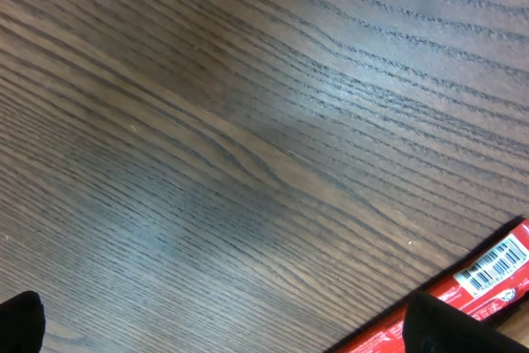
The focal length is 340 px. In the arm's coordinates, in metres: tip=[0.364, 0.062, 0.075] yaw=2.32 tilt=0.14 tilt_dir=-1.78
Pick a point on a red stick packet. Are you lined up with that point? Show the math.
Red stick packet: at (509, 271)
Going straight down, the gripper lands at: (230, 202)
Offset right in the picture ≈ 0.137 m
Offset up in the picture ≈ -0.028 m
Picture right, in the arm's axes = (cos(yaw), sin(yaw)) = (cos(2.32), sin(2.32)) = (-0.681, 0.732)
Picture up, in the arm's axes = (-sin(yaw), cos(yaw)) = (-0.732, -0.681)
Move = offset right × picture right + offset up × picture up = 0.137 × (-0.681, 0.732) + (-0.028) × (-0.732, -0.681) = (-0.073, 0.119) m
Target = tip + move = (0.364, 0.062) + (-0.073, 0.119) = (0.291, 0.181) m
Distance to move = √((-0.073)² + 0.119²) = 0.140 m
Lined up (within 0.02 m)? 0.140 ≥ 0.02, so no
